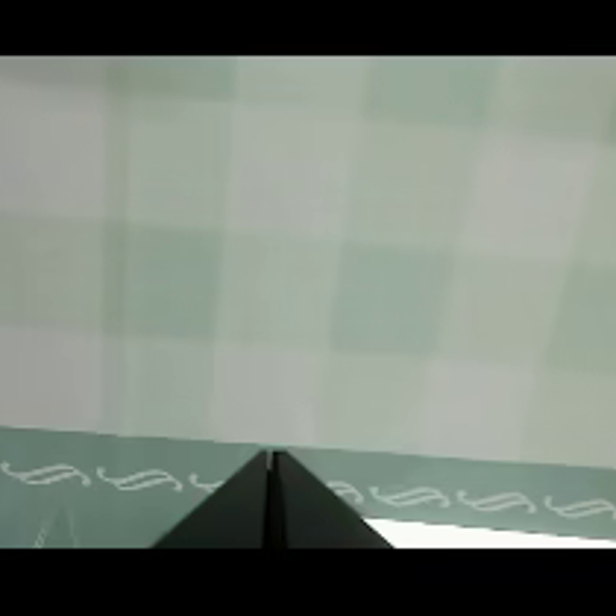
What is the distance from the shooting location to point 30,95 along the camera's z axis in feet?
0.706

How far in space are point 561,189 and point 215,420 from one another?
0.153m

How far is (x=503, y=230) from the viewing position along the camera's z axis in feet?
0.820

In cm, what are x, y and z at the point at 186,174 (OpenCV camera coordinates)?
(-4.2, -4.6, 23.0)

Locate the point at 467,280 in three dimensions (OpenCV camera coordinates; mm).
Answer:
(59, -10, 255)

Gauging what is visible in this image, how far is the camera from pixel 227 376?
0.255 metres

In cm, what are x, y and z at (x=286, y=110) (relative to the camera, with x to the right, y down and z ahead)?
(-0.7, -6.6, 22.6)

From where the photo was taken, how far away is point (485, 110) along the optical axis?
0.234 metres

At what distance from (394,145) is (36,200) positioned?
0.405ft

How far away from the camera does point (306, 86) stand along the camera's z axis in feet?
0.736

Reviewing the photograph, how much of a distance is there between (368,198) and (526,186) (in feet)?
0.184

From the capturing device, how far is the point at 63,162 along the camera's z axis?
22.3cm

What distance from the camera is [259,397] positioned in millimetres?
260

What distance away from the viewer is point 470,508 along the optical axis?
290mm

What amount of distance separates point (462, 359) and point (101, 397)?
140mm

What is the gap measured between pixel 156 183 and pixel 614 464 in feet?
0.722

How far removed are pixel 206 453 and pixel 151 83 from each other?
0.140 metres

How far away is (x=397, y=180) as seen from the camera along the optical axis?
23.9cm
